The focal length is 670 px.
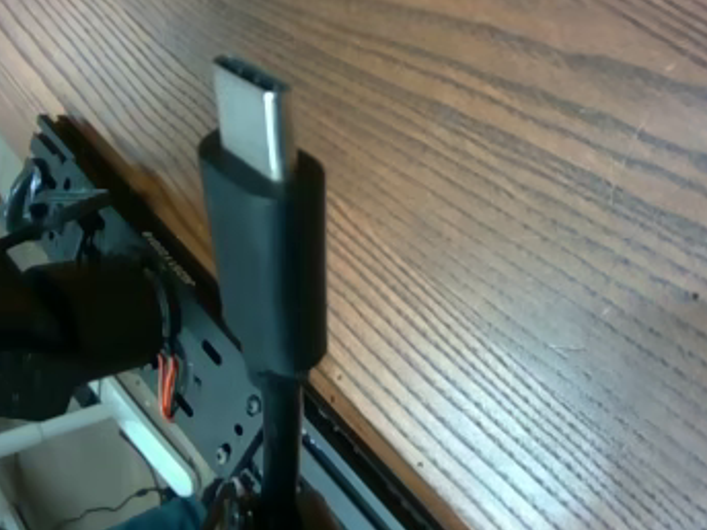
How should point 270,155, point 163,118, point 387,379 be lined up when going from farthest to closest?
point 163,118 → point 387,379 → point 270,155

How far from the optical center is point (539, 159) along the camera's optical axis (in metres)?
0.254

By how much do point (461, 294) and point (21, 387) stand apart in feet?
0.613

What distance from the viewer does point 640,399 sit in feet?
0.803

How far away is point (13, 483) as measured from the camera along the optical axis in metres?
2.258

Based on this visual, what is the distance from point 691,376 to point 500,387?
0.223 ft

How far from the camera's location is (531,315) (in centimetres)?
26.3

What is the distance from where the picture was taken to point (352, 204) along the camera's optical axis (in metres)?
0.303

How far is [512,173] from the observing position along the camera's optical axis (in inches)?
10.26

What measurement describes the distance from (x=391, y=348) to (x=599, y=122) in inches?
4.94

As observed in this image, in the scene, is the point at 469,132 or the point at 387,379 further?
the point at 387,379

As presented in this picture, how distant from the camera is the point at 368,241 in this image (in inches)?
11.85

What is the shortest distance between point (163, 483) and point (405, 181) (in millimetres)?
1686

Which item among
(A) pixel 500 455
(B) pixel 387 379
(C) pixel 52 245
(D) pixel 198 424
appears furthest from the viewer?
(C) pixel 52 245

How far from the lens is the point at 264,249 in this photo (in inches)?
2.89

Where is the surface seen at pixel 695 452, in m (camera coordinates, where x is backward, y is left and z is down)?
(-0.236, -0.115, 0.064)

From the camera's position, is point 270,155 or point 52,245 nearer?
point 270,155

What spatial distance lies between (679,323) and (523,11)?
0.123 m

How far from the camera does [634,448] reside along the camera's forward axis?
24.8cm

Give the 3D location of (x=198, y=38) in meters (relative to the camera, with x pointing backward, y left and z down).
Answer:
(-0.344, 0.082, -0.119)

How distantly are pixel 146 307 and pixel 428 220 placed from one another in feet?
0.473

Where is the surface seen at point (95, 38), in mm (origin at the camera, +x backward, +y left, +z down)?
(-393, 157, -138)
